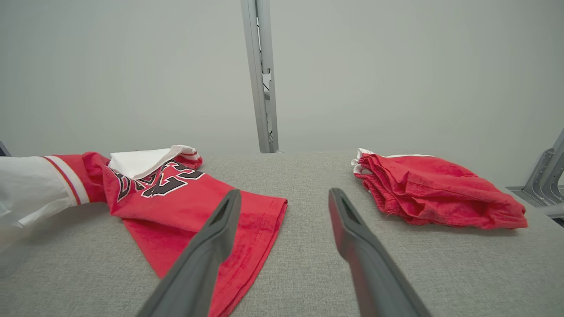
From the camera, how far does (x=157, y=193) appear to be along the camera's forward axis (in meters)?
0.261

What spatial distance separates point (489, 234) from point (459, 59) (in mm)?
604

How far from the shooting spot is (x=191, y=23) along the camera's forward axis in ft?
1.887

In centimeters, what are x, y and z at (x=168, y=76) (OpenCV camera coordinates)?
(-33.7, -29.7, 64.3)

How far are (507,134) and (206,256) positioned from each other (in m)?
1.008

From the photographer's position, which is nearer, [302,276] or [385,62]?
[302,276]

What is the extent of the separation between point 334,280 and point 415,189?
0.128m

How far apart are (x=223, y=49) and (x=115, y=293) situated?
62.0 cm

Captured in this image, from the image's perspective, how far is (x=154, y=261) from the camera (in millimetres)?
210

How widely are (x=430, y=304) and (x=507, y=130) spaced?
84.8 cm

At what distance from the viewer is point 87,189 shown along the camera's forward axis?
0.269 m

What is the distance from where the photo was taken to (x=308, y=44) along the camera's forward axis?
1.961ft

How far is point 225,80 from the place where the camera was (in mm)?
646

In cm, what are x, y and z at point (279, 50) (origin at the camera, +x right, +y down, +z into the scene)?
(-0.8, -35.5, 60.9)

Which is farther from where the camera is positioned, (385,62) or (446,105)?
(446,105)

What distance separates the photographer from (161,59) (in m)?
0.620

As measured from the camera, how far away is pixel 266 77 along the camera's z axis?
0.648 m

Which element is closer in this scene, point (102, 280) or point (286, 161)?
point (102, 280)

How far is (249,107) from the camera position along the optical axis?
684mm

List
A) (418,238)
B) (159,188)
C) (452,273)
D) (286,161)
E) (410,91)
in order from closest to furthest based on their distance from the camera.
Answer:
(452,273) → (418,238) → (159,188) → (286,161) → (410,91)

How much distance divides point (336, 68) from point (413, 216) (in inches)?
21.18

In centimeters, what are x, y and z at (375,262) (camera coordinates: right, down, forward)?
(2.9, 2.6, 6.6)

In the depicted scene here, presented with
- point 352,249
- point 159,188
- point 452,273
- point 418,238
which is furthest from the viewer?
point 159,188
